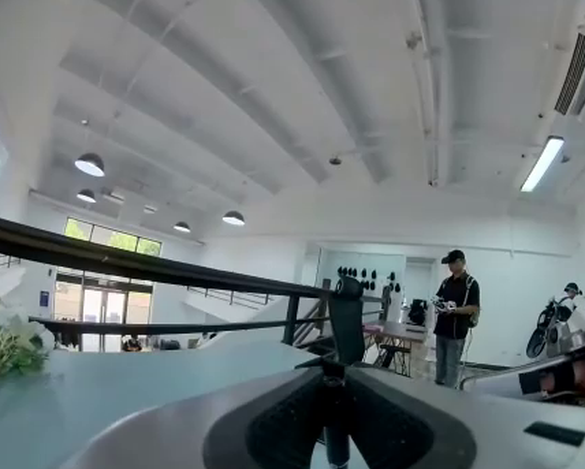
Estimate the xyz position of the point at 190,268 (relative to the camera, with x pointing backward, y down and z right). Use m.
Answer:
(-0.739, 0.116, -0.377)

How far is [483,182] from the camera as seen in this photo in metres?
3.149

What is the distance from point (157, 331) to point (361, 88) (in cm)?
348.0

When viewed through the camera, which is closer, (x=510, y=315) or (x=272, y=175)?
(x=510, y=315)

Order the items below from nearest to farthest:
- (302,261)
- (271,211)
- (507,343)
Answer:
(507,343) → (302,261) → (271,211)

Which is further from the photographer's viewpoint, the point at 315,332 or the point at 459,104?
the point at 315,332

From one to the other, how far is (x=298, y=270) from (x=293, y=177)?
2.478 m

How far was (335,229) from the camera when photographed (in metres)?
4.994

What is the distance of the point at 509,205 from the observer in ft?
9.119

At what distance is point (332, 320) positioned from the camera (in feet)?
3.945

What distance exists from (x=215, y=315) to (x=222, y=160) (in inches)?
188.01

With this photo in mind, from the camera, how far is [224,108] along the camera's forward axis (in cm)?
359.4

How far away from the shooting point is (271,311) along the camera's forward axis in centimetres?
329.9

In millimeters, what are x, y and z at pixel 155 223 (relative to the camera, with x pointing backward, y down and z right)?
(-6551, -466, -4575)

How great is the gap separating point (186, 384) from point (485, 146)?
436.3 cm

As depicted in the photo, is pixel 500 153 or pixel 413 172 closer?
pixel 500 153

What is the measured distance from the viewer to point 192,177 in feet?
17.775

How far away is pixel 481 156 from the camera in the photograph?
264.3 cm

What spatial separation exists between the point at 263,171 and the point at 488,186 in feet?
17.688

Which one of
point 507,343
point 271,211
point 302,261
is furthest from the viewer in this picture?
point 271,211

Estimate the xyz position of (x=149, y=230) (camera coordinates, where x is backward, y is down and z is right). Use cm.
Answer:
(-642.9, -25.1, -471.4)

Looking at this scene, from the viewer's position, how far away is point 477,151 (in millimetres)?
2604

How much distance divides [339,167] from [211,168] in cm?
323.7
